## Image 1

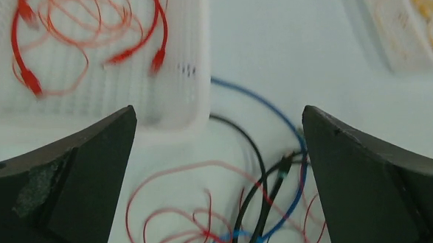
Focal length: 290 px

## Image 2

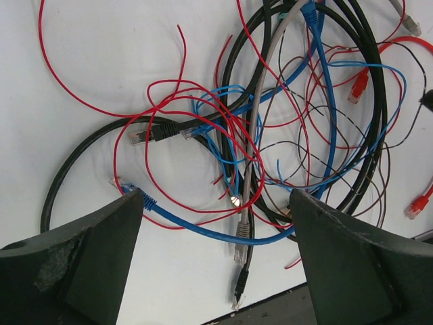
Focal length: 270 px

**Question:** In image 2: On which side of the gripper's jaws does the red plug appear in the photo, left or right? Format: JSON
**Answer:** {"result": "right"}

